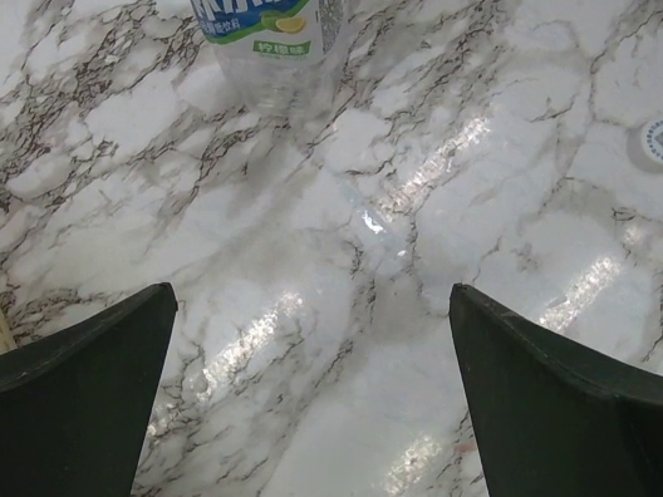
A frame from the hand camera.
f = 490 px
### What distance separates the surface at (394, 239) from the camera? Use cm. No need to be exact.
Approximately 28 centimeters.

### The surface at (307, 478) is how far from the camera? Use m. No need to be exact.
The camera is 0.26 meters from the surface at (307, 478).

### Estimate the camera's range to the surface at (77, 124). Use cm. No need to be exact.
It's about 29 centimeters away.

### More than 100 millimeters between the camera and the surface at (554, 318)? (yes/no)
yes

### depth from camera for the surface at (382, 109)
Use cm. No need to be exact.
Looks like 29 centimeters.

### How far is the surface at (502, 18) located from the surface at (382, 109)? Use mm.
It's about 96 millimeters.

